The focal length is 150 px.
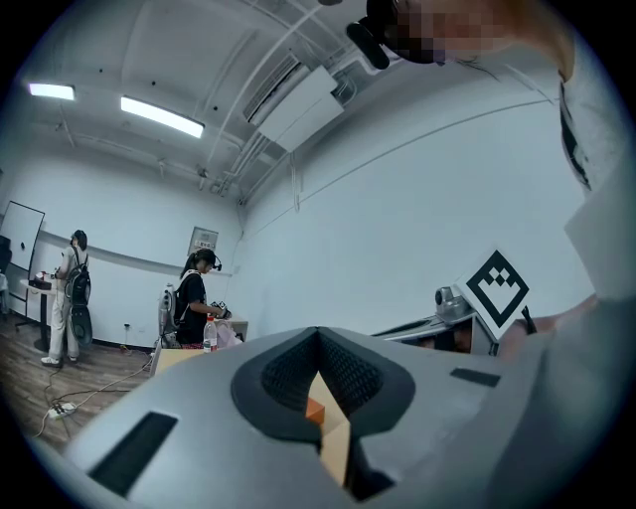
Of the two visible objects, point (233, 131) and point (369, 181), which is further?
point (233, 131)

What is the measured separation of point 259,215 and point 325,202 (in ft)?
5.026

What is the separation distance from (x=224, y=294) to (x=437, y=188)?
3.252m

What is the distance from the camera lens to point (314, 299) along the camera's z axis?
1244mm

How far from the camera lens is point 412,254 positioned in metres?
0.802

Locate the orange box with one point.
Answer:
(315,409)

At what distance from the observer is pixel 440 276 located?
671mm

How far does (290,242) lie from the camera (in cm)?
165.2

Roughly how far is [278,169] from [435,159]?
2.220 m

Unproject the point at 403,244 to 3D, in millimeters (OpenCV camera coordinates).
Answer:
(535, -62, 849)

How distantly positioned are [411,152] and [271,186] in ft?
7.083

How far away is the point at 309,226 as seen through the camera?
1488mm

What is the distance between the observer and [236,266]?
2.681 m

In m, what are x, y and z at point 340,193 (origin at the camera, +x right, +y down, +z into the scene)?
(0.211, -0.550, 1.296)

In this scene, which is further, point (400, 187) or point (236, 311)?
point (236, 311)

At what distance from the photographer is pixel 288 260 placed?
5.262ft

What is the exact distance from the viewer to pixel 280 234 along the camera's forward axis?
1835mm
